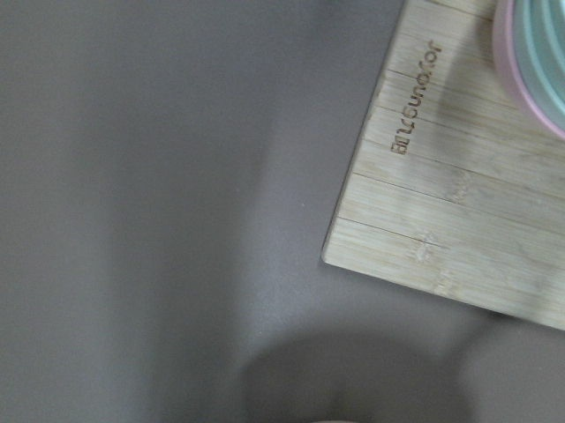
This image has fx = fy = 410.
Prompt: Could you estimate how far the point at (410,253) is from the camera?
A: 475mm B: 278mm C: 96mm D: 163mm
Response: B: 278mm

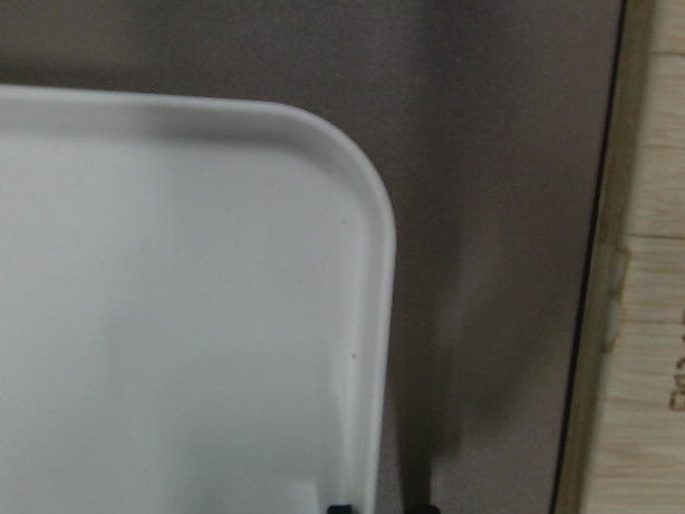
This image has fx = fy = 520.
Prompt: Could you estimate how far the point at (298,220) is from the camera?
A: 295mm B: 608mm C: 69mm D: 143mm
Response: D: 143mm

